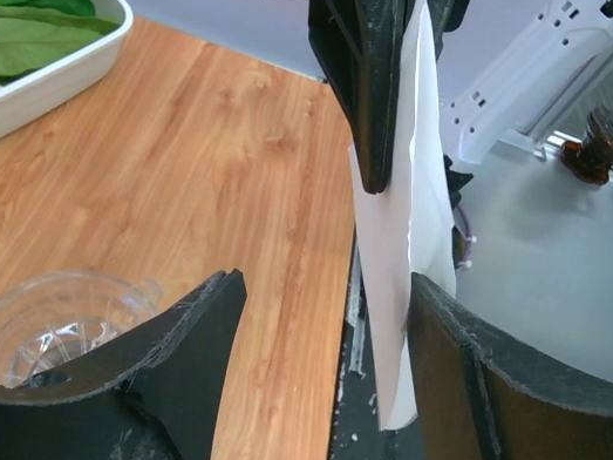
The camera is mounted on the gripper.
Prompt: Quick one: depth of the spot at pixel (1, 13)?
A. 27 cm
B. 6 cm
C. 56 cm
D. 13 cm
Response: C. 56 cm

Prompt: Give me the depth of the spot at pixel (249, 419).
A. 253 cm
B. 82 cm
C. 144 cm
D. 46 cm
Response: D. 46 cm

Prompt: distance camera the spot at pixel (130, 242)
A. 53 cm
B. 80 cm
Response: A. 53 cm

